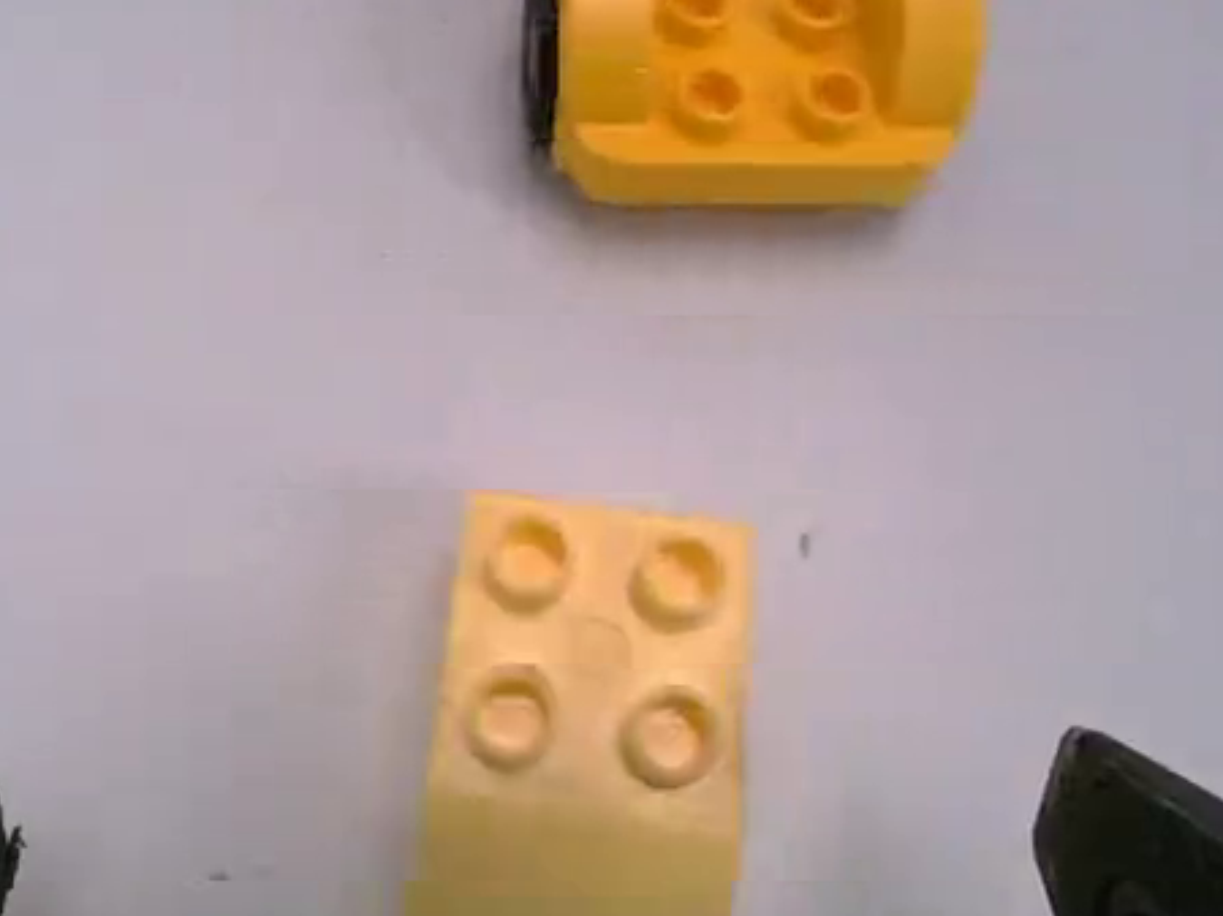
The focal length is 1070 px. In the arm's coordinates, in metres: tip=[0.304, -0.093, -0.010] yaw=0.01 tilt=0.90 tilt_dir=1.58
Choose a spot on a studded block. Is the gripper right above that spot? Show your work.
Studded block: at (588, 737)
Spot straight below the gripper: (521, 811)
Gap right in the image ≈ 0.006 m
Gap up in the image ≈ 0.007 m
Image right, in the arm's axes = (cos(yaw), sin(yaw)) = (cos(0.01), sin(0.01)) = (1.000, 0.010)
Image up, in the arm's axes = (-sin(yaw), cos(yaw)) = (-0.010, 1.000)
Move = gap right × image right + gap up × image up = 0.006 × (1.000, 0.010) + 0.007 × (-0.010, 1.000) = (0.006, 0.007) m
New position = tip + move = (0.304, -0.093) + (0.006, 0.007) = (0.310, -0.086) m
Length of the move = √(0.006² + 0.007²) = 0.009 m
Lined up (within 0.02 m)? 0.009 < 0.02, so yes
